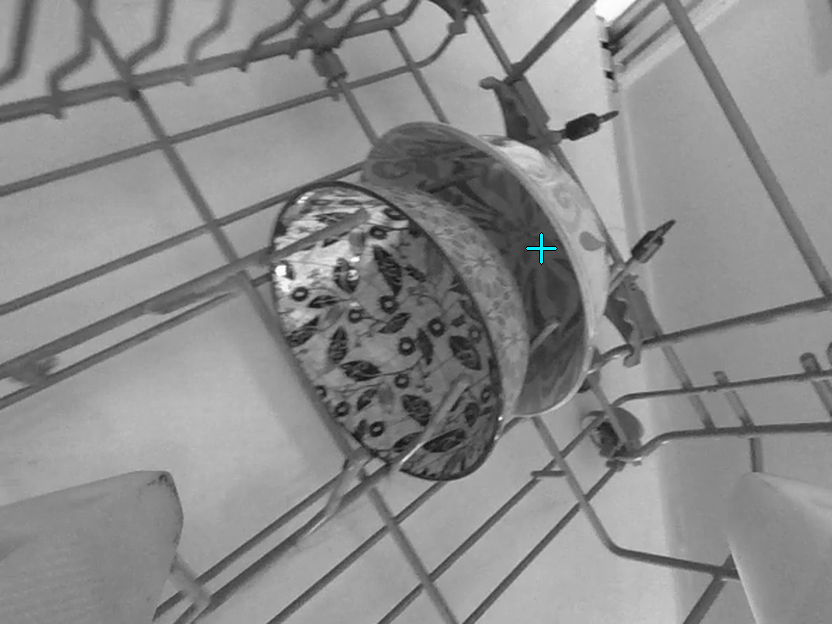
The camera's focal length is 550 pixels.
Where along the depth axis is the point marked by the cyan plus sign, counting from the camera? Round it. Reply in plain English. Looks like 23 centimetres.
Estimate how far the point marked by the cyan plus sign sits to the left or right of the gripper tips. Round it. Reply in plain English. Roughly 4 centimetres to the right for the point marked by the cyan plus sign.
